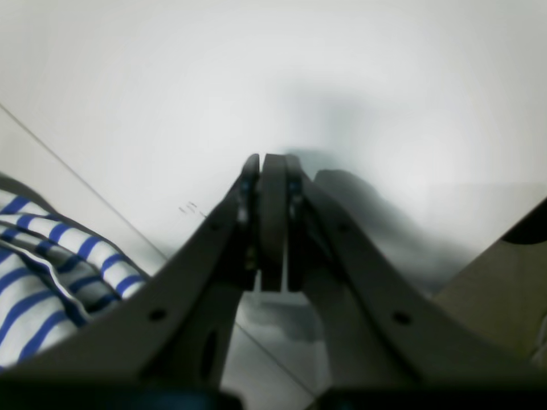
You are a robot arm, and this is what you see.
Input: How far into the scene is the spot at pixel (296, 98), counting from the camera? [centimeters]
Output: Its depth is about 15.6 cm.
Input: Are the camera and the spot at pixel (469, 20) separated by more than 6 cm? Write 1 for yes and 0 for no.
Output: 1
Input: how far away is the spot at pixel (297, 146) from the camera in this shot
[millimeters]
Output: About 160 mm.
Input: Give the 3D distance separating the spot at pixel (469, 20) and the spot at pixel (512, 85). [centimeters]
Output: It comes to 3.4 cm.
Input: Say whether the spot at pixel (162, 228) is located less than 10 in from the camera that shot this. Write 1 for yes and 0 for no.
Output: 1
